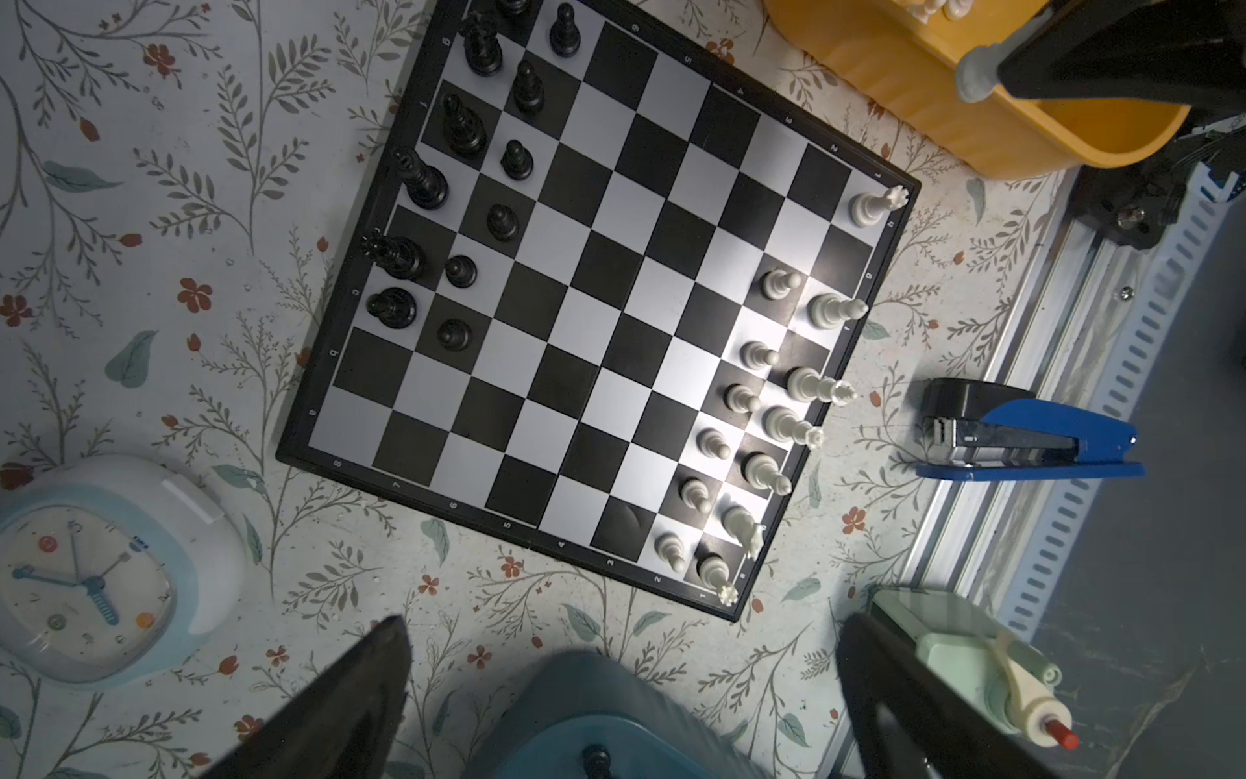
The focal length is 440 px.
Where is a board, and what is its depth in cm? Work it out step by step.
Location: (690, 185)
Endpoints: (366, 199), (842, 374)
Size in pixels = sqrt((842 - 366)^2 + (374 - 199)^2) = 507 px
Actual size: about 28.4 cm
Distance = focal length * actual size / size in pixels = 440 * 28.4 / 507 = 24.6 cm
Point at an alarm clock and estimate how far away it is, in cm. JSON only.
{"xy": [123, 558], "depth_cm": 21.5}
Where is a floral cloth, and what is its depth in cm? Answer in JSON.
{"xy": [192, 136], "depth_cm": 22.3}
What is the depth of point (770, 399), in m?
0.268
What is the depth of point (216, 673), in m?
0.253
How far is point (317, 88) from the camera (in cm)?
22.9
